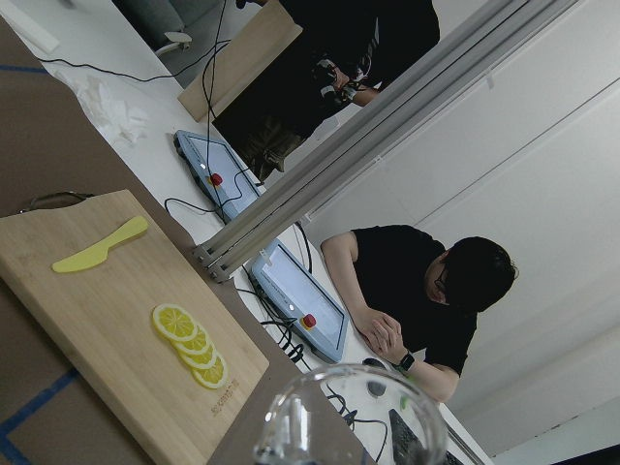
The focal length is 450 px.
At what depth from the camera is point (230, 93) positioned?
1288mm

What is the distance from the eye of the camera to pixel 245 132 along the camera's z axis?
162.8 centimetres

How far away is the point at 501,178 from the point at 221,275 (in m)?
2.082

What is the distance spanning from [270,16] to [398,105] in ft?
2.505

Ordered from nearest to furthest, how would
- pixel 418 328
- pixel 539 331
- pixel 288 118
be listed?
pixel 418 328 → pixel 288 118 → pixel 539 331

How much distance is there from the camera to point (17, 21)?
0.899m

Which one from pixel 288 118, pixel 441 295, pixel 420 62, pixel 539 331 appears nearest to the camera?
pixel 420 62

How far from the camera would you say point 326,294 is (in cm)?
118.8

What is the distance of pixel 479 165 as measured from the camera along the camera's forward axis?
2.393 metres

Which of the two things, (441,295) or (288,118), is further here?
(288,118)

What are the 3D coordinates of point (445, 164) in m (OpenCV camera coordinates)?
(0.727, -0.363, 2.432)

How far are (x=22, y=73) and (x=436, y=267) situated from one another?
1074 mm

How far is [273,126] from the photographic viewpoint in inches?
63.46

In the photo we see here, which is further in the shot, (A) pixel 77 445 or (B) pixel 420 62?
(B) pixel 420 62

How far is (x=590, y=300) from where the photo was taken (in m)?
2.468

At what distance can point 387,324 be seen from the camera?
1244mm

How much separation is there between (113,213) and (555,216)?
238.3cm

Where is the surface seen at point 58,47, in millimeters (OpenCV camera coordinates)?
(-549, -398, 970)

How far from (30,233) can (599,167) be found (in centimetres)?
254.6

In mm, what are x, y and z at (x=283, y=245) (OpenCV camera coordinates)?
(-72, 38, 1164)

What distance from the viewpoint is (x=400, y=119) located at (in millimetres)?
581

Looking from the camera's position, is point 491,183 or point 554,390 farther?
point 491,183

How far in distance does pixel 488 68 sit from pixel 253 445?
0.549m
